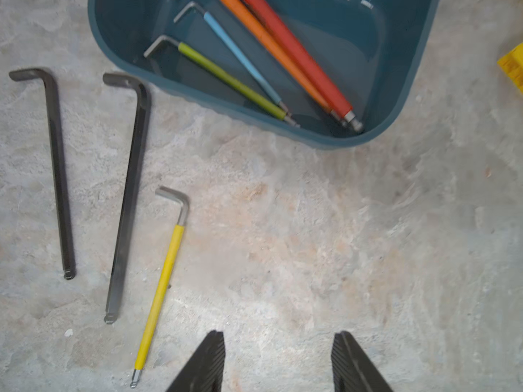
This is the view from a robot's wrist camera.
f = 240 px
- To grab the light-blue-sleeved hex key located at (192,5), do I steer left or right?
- Left.
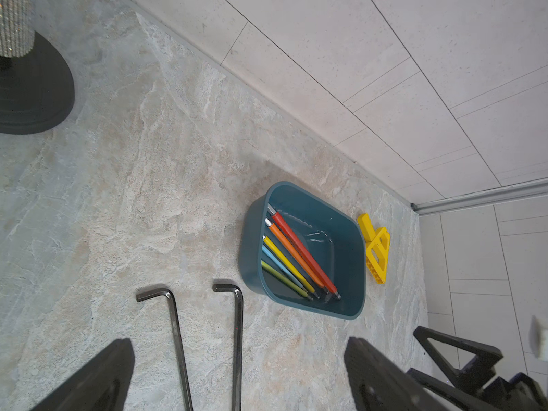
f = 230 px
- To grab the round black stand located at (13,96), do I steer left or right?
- Left.
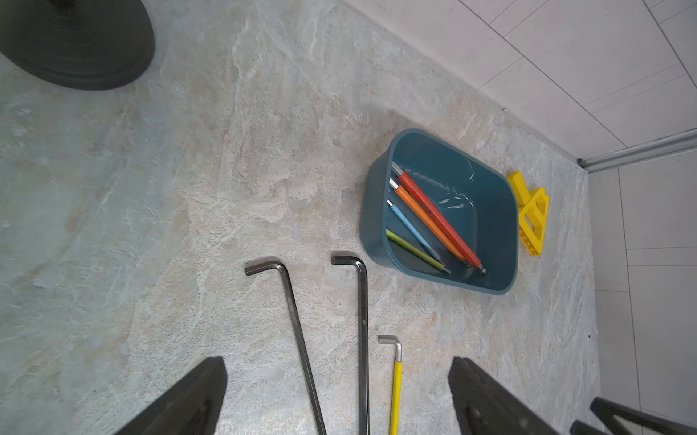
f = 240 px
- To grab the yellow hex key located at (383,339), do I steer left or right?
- Right.
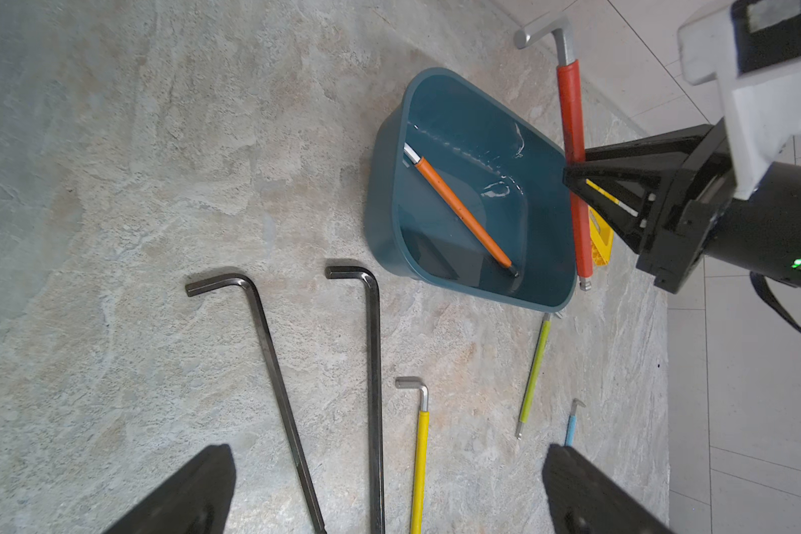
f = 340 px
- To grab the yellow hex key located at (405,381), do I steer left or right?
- Right.
